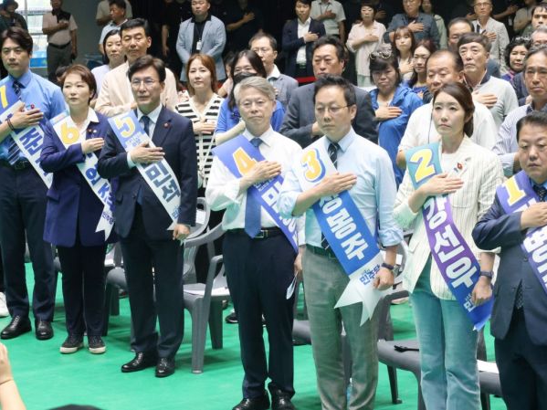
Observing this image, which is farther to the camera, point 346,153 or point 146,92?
point 146,92

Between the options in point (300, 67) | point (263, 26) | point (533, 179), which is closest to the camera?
point (533, 179)

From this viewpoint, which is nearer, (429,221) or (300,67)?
(429,221)

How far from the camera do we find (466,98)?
13.9 ft

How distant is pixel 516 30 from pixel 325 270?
25.4ft

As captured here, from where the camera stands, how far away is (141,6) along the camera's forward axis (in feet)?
48.9

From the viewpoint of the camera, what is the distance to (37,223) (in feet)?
20.9

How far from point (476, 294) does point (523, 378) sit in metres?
0.37

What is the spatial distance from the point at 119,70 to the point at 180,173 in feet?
4.92

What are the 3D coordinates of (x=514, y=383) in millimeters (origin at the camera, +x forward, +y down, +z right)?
(3838, 622, 838)

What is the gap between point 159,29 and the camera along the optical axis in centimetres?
1420

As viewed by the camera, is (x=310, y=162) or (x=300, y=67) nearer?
(x=310, y=162)

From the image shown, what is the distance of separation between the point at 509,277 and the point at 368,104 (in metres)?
1.95

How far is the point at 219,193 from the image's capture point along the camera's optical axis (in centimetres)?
498

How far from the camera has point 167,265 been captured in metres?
5.64

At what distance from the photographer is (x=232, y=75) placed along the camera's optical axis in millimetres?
6600

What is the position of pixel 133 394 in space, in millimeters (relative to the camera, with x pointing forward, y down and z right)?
(5417, 929, -687)

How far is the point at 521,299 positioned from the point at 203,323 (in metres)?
2.37

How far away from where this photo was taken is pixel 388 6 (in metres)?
13.2

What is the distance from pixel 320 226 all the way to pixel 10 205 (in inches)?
102

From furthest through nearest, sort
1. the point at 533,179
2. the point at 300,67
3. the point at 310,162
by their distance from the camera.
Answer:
the point at 300,67 > the point at 310,162 > the point at 533,179

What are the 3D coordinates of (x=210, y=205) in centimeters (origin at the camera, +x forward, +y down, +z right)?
(507, 0, -29)

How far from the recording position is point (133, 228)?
220 inches
